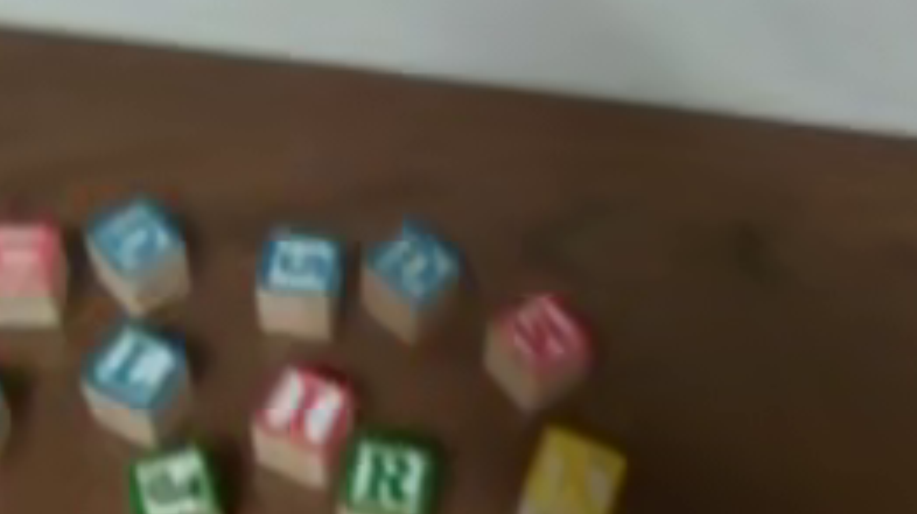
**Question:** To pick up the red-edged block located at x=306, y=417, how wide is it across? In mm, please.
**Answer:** 33 millimeters

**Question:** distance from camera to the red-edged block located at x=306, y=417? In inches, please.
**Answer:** 16.7 inches

